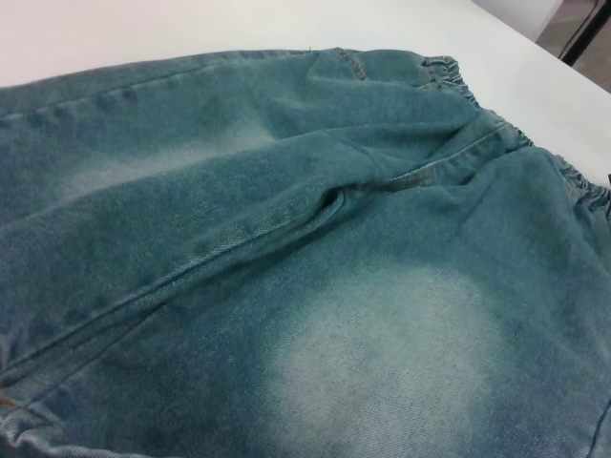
Input: If I'm looking through this camera, how far away is point column 104, row 245?
Output: 9.6 inches
Input: In this image, which is closer: point column 305, row 283 or point column 38, row 282?
Output: point column 38, row 282
Input: Work out how far point column 326, row 58 is from the camera's viewpoint.
Output: 18.3 inches
Input: camera to point column 213, row 38 distance pls
Output: 18.5 inches
Input: Does point column 317, row 341 lie farther from the camera than point column 454, row 313? Reply YES or NO.
Output: NO
